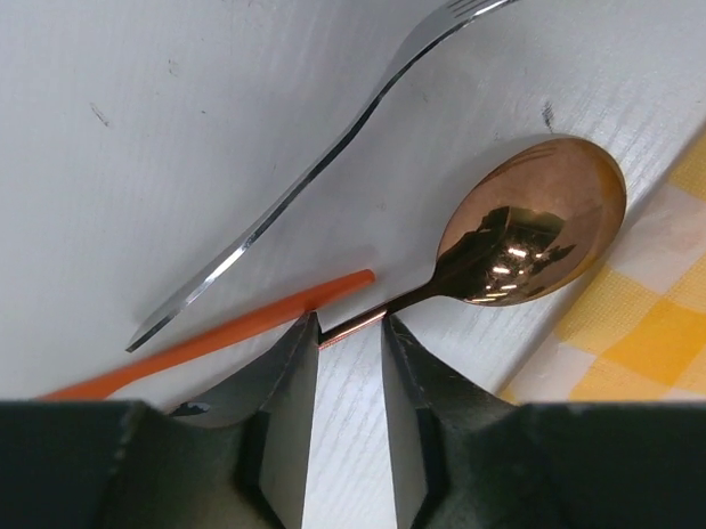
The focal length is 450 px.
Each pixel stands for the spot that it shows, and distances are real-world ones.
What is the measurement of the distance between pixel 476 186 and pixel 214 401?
8.8 centimetres

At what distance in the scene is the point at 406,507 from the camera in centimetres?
8.8

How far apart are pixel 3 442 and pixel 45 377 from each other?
0.642 ft

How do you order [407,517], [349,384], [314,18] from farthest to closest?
[349,384]
[314,18]
[407,517]

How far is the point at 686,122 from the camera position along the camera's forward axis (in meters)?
0.111

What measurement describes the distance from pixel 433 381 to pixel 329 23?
0.301ft

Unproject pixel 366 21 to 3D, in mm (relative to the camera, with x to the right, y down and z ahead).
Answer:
(3, -61, 113)

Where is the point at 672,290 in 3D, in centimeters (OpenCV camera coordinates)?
(9.0, 0.7, 12.4)

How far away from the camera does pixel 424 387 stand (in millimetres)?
85

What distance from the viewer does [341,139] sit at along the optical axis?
126 millimetres

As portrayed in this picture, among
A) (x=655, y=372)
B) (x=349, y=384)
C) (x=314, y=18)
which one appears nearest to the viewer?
(x=314, y=18)

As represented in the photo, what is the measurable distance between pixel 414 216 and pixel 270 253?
0.159 feet

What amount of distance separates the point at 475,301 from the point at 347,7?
8.9 centimetres

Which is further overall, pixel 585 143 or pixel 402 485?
pixel 585 143

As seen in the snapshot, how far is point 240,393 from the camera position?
81 mm

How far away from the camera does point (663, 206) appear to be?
0.117 metres

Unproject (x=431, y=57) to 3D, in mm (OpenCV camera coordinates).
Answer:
(20, -53, 115)

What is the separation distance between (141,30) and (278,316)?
0.094 meters

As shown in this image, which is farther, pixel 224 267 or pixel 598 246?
pixel 224 267

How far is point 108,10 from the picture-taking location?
0.123 m

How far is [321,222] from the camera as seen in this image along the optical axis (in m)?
0.140

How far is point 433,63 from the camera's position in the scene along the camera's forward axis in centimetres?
11.5

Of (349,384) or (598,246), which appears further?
(349,384)
